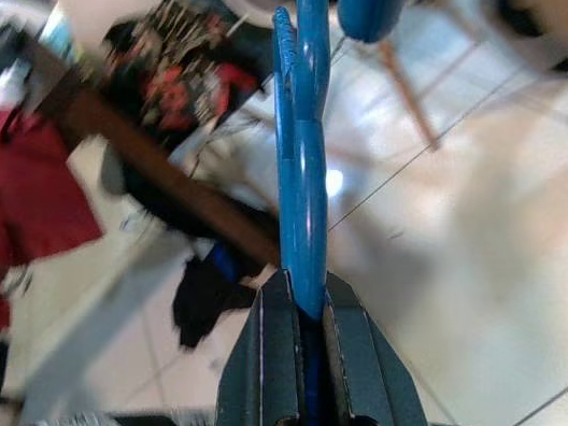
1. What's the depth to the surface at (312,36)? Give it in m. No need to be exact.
The estimated depth of the surface at (312,36) from the camera is 0.09 m.
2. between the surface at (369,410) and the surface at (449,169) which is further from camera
Between the surface at (369,410) and the surface at (449,169), the object deeper in the scene is the surface at (449,169).
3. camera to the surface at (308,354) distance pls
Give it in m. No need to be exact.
From where the picture was taken, the surface at (308,354) is about 0.08 m away.
